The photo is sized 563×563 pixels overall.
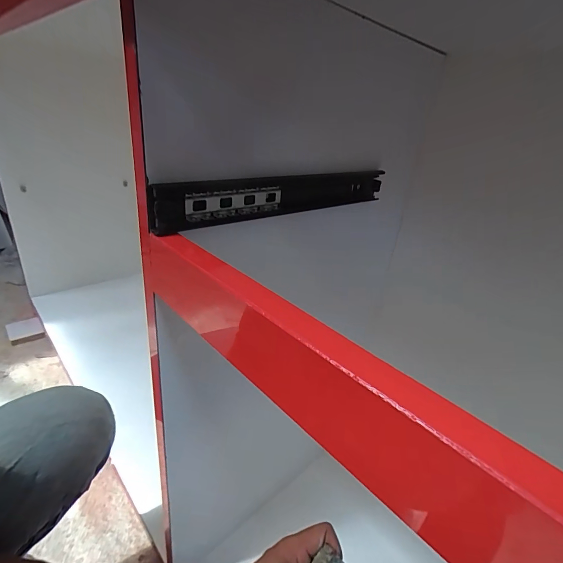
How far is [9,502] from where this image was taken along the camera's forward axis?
0.311m

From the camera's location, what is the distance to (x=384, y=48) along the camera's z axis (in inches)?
14.21

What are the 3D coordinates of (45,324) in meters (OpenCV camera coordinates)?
(-0.676, 0.122, 0.967)

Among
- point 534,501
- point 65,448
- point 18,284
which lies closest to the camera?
point 534,501

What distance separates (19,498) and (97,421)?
0.085 m

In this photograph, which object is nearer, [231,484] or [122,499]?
[231,484]

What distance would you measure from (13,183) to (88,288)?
376mm

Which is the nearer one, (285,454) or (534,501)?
(534,501)

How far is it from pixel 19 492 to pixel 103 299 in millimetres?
827

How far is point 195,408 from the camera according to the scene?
581mm

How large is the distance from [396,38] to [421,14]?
0.180 ft

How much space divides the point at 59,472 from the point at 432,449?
0.371 m

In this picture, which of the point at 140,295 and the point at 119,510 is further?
the point at 140,295

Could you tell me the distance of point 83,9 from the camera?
64.1cm

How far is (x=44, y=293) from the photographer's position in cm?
110.3

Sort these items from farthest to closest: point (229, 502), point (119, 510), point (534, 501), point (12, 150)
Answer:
1. point (12, 150)
2. point (119, 510)
3. point (229, 502)
4. point (534, 501)

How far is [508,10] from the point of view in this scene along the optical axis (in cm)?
35.0

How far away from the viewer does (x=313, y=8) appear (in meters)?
0.284

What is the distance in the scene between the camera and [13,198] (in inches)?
41.01

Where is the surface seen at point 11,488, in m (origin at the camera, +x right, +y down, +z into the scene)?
(-0.250, 0.191, 0.313)

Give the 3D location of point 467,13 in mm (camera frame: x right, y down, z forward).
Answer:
(180, -260, 327)

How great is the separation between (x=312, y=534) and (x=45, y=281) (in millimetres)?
1156

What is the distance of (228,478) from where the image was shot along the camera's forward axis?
57.4 cm
